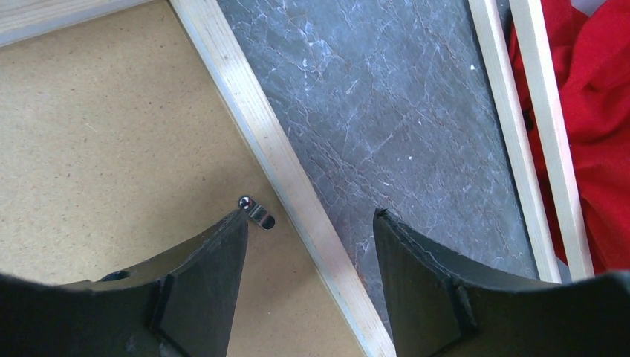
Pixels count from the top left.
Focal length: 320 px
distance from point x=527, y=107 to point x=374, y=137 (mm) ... 141
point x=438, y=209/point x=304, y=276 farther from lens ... point x=438, y=209
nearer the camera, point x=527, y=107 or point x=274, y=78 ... point x=274, y=78
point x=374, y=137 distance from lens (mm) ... 205
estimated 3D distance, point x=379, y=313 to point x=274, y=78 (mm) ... 163
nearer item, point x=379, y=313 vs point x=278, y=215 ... point x=278, y=215
